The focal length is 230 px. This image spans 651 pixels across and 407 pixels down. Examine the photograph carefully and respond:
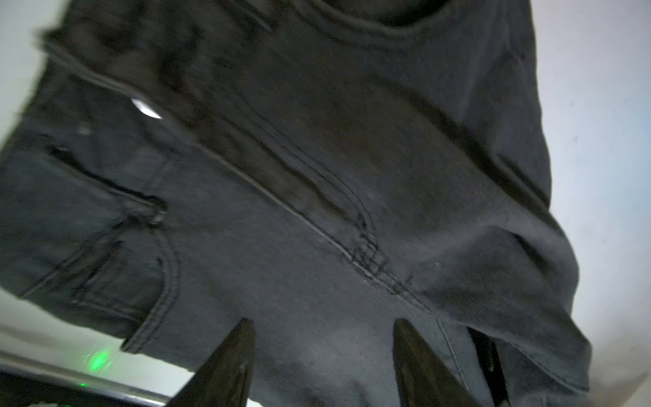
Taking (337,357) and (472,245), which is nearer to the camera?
(472,245)

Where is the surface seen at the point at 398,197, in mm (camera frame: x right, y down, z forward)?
(44, -3, 136)

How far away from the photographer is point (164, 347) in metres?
0.163

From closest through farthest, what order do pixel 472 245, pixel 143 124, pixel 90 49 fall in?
1. pixel 90 49
2. pixel 143 124
3. pixel 472 245

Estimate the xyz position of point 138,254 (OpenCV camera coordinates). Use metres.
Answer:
(-0.118, 0.031, 0.144)

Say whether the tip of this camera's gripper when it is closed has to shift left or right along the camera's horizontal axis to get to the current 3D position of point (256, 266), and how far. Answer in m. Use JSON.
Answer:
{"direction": "left", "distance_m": 0.046}

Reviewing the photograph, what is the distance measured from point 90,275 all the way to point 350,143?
17.8 cm

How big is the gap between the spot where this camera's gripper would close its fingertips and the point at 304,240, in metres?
0.066

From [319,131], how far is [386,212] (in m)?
0.061

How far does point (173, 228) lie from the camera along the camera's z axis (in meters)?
0.138

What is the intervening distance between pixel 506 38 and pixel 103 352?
0.347 m

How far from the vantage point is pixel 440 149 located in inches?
5.04

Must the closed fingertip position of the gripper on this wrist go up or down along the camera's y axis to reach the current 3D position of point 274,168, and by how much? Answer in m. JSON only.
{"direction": "up", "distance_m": 0.069}

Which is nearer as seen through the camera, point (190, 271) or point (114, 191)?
point (114, 191)

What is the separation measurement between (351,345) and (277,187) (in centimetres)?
16.1

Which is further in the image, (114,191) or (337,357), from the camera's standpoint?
(337,357)

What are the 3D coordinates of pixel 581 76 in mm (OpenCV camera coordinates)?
(184, -84, 162)

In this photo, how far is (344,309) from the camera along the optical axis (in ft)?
0.604

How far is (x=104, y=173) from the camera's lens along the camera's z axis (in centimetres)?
11.6

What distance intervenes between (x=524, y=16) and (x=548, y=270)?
0.145 metres

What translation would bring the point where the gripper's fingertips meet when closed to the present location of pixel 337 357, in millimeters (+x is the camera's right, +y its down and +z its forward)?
(13, 85, 119)

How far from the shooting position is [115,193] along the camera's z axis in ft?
0.398

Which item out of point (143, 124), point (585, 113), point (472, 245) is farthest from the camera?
point (585, 113)

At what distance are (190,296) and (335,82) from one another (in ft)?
0.521

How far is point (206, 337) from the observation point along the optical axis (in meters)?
0.170

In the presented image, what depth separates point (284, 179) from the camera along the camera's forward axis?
129 mm

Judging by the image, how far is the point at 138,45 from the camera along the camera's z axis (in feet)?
0.309
